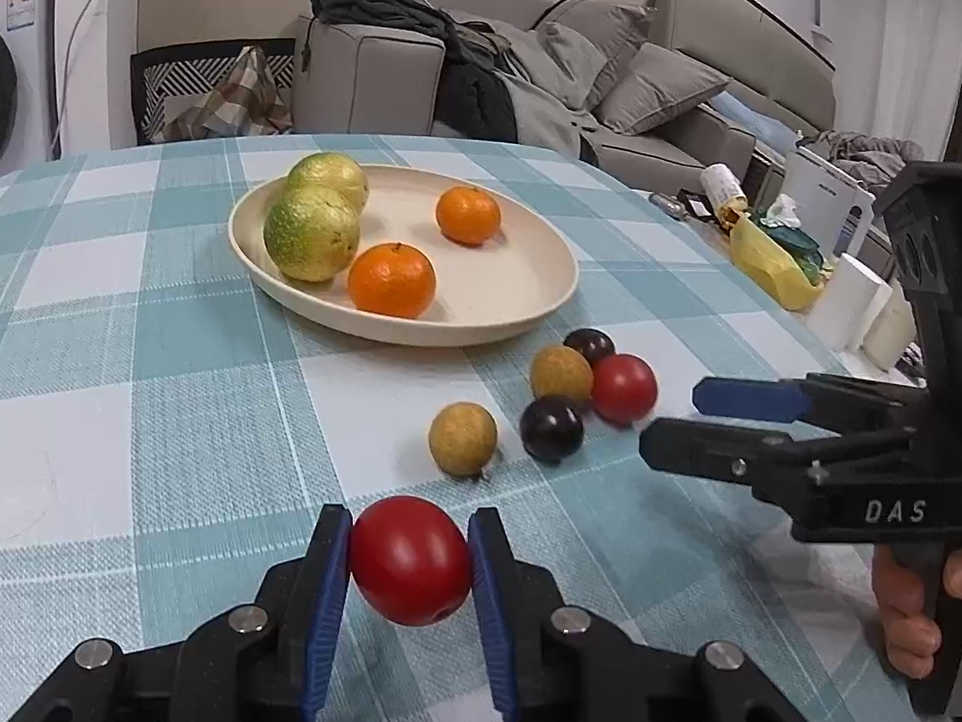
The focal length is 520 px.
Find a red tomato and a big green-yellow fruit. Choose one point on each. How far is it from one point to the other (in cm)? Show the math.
Red tomato: pixel (406, 552), depth ≈ 10.7 cm
Big green-yellow fruit: pixel (313, 223), depth ≈ 26.9 cm
Difference across the image ≈ 13.6 cm
Depth difference = 26.9 - 10.7 = 16.2 cm
Straight-line distance = √(difference across the image² + depth difference²) = √(13.6² + 16.2²) = 21.2 cm
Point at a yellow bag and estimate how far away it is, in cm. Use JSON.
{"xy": [756, 253], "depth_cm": 70.1}
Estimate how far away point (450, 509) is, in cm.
20.9
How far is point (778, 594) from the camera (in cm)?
18.9
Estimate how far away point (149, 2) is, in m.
1.25
